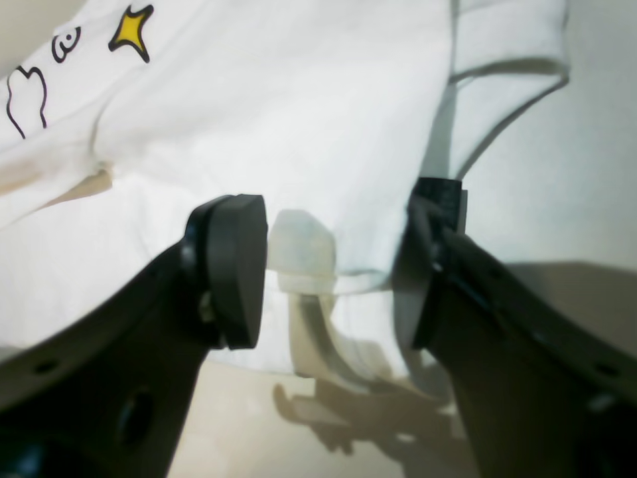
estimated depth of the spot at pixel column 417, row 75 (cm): 12
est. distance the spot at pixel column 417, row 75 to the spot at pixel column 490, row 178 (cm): 4
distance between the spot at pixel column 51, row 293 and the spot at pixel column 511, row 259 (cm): 25
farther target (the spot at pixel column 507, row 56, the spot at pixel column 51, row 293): spot at pixel column 51, row 293
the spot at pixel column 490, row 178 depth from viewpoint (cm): 12
